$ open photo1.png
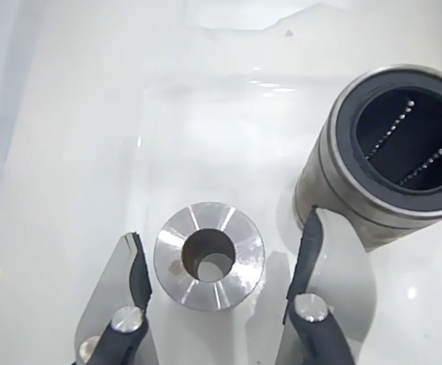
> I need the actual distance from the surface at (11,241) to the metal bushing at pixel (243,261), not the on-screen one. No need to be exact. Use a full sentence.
The surface at (11,241) and the metal bushing at pixel (243,261) sit about 0.12 m from each other.
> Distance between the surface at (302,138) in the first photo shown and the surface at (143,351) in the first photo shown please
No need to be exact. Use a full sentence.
Measured in 3D, the distance from the surface at (302,138) in the first photo shown to the surface at (143,351) in the first photo shown is 0.13 m.
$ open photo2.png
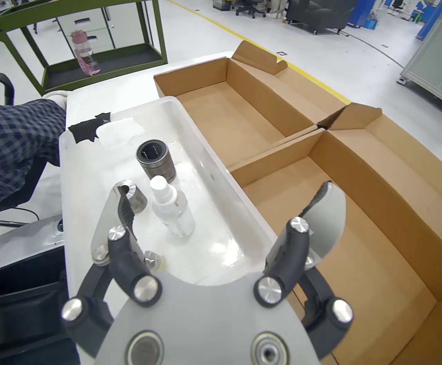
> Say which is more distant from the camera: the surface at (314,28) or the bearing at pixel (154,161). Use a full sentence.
Ranking the surface at (314,28) and the bearing at pixel (154,161) by depth, the farther comes out as the surface at (314,28).
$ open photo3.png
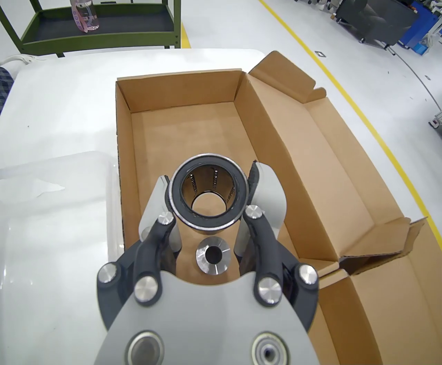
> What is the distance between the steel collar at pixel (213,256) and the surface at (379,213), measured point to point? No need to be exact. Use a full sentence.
The vector from the steel collar at pixel (213,256) to the surface at (379,213) has a length of 0.33 m.
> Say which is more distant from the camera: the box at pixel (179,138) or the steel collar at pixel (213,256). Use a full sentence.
In terms of distance to the camera, between the box at pixel (179,138) and the steel collar at pixel (213,256) the larger belongs to the box.
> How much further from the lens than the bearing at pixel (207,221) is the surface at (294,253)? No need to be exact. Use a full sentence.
Compared with the bearing at pixel (207,221), the surface at (294,253) is farther from the lens by 0.12 m.
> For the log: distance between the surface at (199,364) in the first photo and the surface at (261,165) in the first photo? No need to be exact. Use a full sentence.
distance from the surface at (199,364) in the first photo to the surface at (261,165) in the first photo is roughly 0.10 m
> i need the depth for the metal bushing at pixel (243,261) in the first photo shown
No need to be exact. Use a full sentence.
From the lens, the metal bushing at pixel (243,261) in the first photo shown is about 0.11 m away.
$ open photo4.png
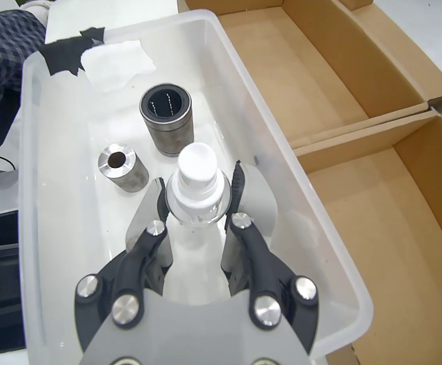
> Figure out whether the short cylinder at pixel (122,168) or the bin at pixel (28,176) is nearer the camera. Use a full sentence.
In the comparison between the bin at pixel (28,176) and the short cylinder at pixel (122,168), the closer to the camera is the bin.
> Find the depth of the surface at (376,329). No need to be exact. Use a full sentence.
Seen from the camera, the surface at (376,329) lies at a depth of 0.19 m.
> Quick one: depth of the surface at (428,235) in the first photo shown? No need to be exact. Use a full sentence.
The camera sees the surface at (428,235) in the first photo shown at a depth of 0.16 m.
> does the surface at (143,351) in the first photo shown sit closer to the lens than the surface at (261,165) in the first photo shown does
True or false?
True
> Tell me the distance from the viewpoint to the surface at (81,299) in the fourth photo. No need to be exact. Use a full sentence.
The surface at (81,299) in the fourth photo has a depth from the camera of 0.06 m.
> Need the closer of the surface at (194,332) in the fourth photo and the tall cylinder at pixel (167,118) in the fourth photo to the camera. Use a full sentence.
Of the surface at (194,332) in the fourth photo and the tall cylinder at pixel (167,118) in the fourth photo, the camera is closer to the surface at (194,332) in the fourth photo.
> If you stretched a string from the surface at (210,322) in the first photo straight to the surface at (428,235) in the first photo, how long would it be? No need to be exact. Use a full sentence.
Measured point to point, the surface at (210,322) in the first photo and the surface at (428,235) in the first photo are 0.11 m apart.
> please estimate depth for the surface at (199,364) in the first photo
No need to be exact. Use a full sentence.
Seen from the camera, the surface at (199,364) in the first photo lies at a depth of 0.14 m.
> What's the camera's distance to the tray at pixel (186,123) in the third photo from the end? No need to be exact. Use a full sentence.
The range from the camera to the tray at pixel (186,123) in the third photo from the end is 0.27 m.
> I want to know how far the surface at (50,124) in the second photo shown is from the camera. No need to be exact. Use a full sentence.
In camera coordinates, the surface at (50,124) in the second photo shown has a depth of 0.40 m.
